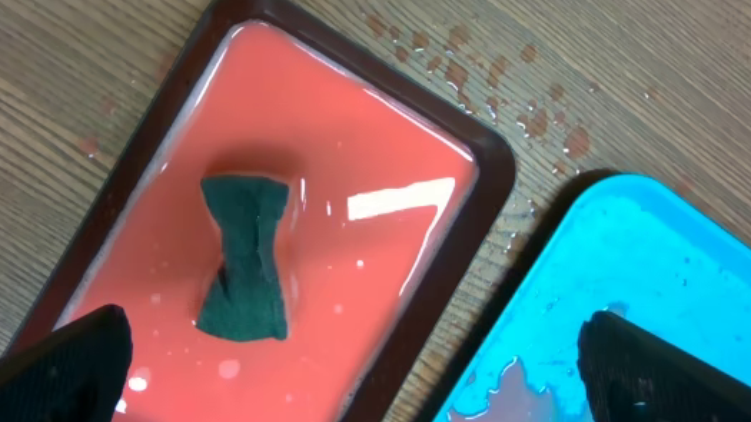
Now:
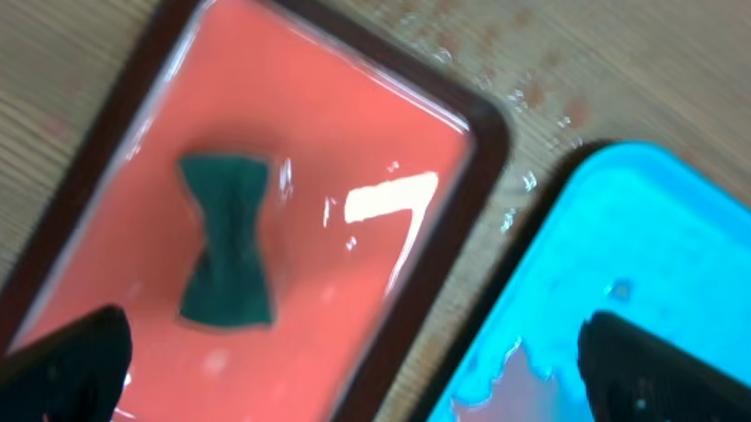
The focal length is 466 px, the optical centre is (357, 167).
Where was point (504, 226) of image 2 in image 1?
[504, 249]
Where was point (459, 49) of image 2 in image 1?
[465, 81]
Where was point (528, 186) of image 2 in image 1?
[529, 211]
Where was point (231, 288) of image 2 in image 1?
[247, 302]
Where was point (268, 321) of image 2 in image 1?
[280, 332]
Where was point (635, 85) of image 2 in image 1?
[634, 117]
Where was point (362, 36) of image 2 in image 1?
[375, 67]
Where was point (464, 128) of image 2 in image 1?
[471, 156]
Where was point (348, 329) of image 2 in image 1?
[354, 343]
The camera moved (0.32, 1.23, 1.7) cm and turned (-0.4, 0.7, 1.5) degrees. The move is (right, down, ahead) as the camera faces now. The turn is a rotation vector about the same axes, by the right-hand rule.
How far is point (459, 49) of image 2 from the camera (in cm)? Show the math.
In image 1: (465, 81)
Lens distortion: small
Corrected for the turn = (465, 81) rotated by (0.4, -0.7, -1.5) degrees = (457, 75)
Disparity in y = 75 − 49 = 26 px
Pixels from centre = 75 − 167 = -92 px
Depth = (focal length × move down − pixels from centre × move ahead) ÷ disparity = (466 × 1.23 − (-92) × 1.7) ÷ 26 = (573.18 − (-156.4)) ÷ 26 = 729.58 ÷ 26 = 28.1 cm
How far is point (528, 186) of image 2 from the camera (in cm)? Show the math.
In image 1: (529, 211)
Lens distortion: small
Corrected for the turn = (529, 211) rotated by (0.4, -0.7, -1.5) degrees = (524, 203)
Disparity in y = 203 − 186 = 17 px
Pixels from centre = 203 − 167 = 36 px
Depth = (focal length × move down − pixels from centre × move ahead) ÷ disparity = (466 × 1.23 − 36 × 1.7) ÷ 17 = (573.18 − 61.2) ÷ 17 = 511.98 ÷ 17 = 30.1 cm
